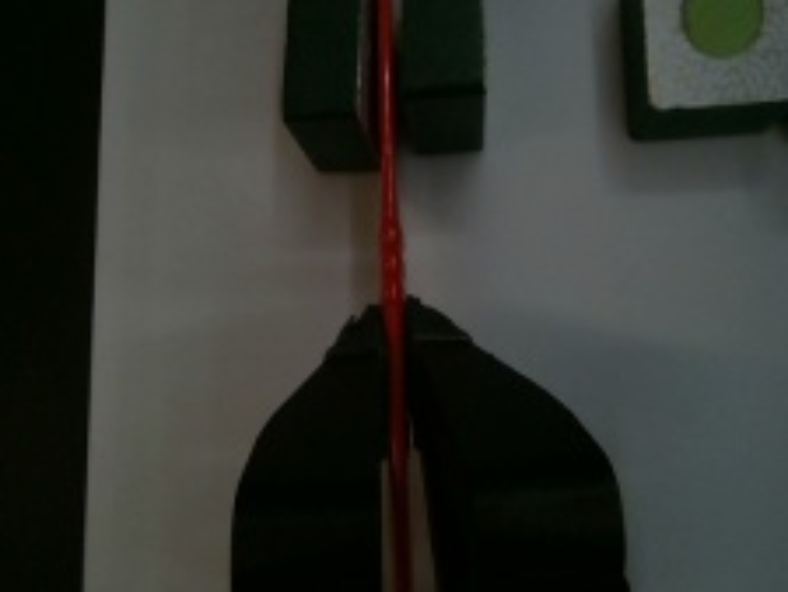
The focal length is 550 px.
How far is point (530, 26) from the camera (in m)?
0.152
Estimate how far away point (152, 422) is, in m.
0.157
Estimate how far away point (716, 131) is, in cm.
13.6
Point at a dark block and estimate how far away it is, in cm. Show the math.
Pixel: (443, 61)
Endpoints: (404, 35), (481, 35)
Span in pixels = 481 - 404 = 77 px
True span: about 1.7 cm
Depth = focal length * true span / span in pixels = 550 * 1.7 / 77 = 12.1 cm
